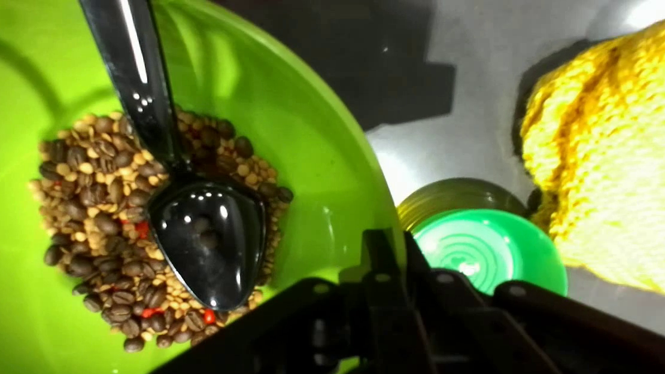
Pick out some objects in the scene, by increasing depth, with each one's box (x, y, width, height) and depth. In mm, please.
1. black plastic spoon: [80, 0, 186, 311], 190 mm
2. coffee bean: [38, 161, 25, 20], 197 mm
3. coffee bean: [234, 136, 20, 23], 201 mm
4. coffee bean: [64, 199, 23, 22], 202 mm
5. coffee bean: [114, 151, 19, 17], 203 mm
6. coffee bean: [44, 244, 20, 22], 205 mm
7. coffee bean: [95, 212, 26, 23], 206 mm
8. coffee bean: [69, 256, 26, 21], 207 mm
9. coffee bean: [128, 189, 22, 17], 208 mm
10. coffee bean: [83, 294, 20, 18], 210 mm
11. coffee bean: [111, 290, 24, 15], 214 mm
12. coffee bean: [120, 318, 21, 20], 216 mm
13. coffee bean: [123, 337, 22, 15], 217 mm
14. coffee bean: [149, 314, 17, 19], 218 mm
15. coffee bean: [184, 310, 22, 22], 222 mm

